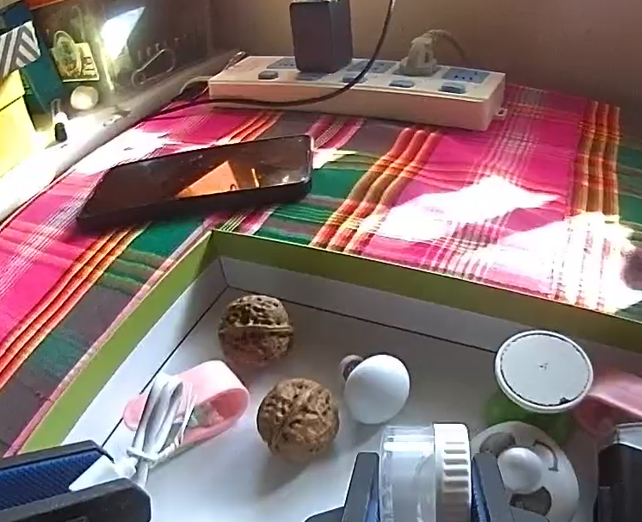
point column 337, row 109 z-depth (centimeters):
42
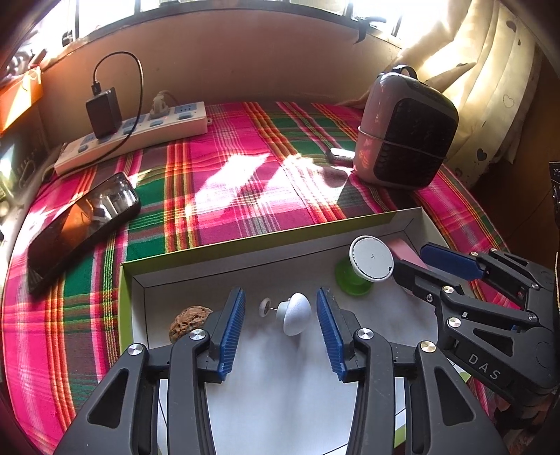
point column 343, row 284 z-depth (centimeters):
15
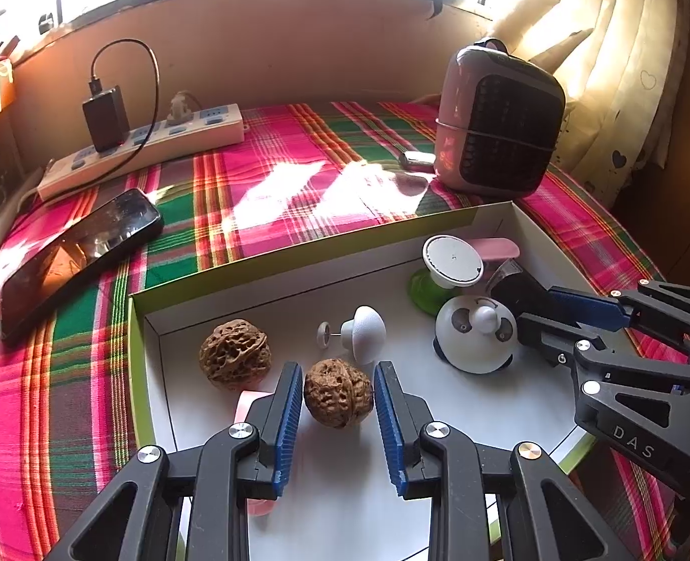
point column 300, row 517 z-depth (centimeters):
10
